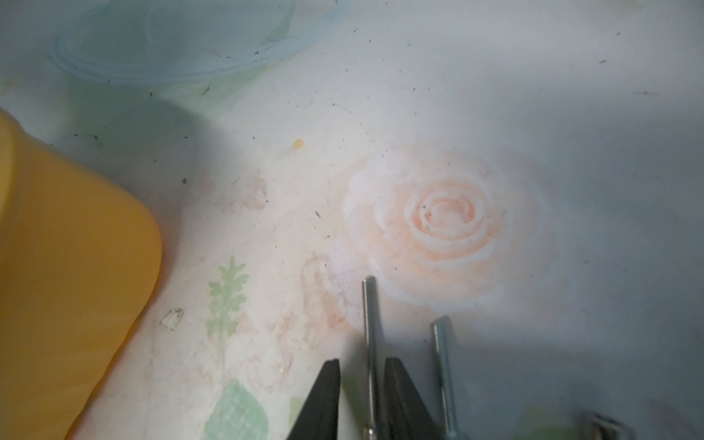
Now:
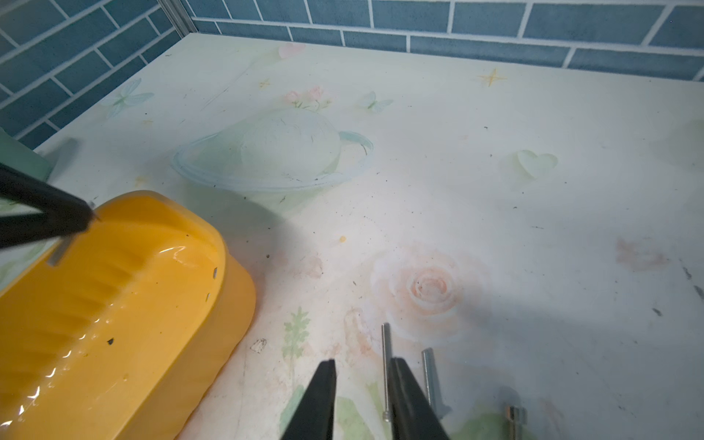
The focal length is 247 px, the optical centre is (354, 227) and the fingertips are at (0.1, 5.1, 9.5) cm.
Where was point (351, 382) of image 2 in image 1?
[313, 375]
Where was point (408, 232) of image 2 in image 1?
[406, 124]
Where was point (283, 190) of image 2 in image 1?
[208, 75]
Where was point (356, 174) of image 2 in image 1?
[320, 36]
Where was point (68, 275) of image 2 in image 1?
out of view
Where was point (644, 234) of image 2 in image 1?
out of view
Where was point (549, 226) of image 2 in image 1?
[670, 89]
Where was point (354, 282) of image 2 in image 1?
[316, 213]
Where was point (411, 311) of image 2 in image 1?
[413, 256]
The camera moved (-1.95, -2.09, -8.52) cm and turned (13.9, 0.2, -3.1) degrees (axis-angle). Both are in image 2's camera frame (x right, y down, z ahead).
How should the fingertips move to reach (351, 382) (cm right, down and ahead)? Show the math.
Same point in image 1: (313, 375)
Lens distortion: small
Without the rotation = (313, 375) rotated by (-13.9, -0.2, 3.1) degrees = (292, 469)
Disparity in y = 469 - 382 = 87 px
Pixels from centre = 469 - 227 = 242 px
Depth = (focal length * move down - pixels from centre * move ahead) / disparity = (247 * (-2.09) - 242 * (-8.52)) / 87 = (-516.23 - (-2061.84)) / 87 = 1545.61 / 87 = 17.8 cm
Right of the camera: about -0.2 cm
Down from the camera: about 10.5 cm
Offset = (right, down, depth) - fingertips = (-0.2, 10.5, 17.8) - (0.1, 5.1, 9.5) = (-0.3, 5.4, 8.3) cm
Would the fingertips close on that exact spot? no
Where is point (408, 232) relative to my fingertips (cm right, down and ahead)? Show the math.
Same point in image 1: (406, 124)
Lens distortion: small, but non-square pixels can throw off triangulation
Depth by eye: about 22.3 cm
Right of the camera = (x - centre x) * depth / focal length = (408 - 354) * 22.3 / 247 = 4.9 cm
Down from the camera = (y - centre y) * depth / focal length = (232 - 227) * 22.3 / 247 = 0.5 cm
Offset = (right, down, depth) - fingertips = (4.9, 0.5, 22.3) - (0.1, 5.1, 9.5) = (4.8, -4.6, 12.8) cm
Would the fingertips close on that exact spot? no
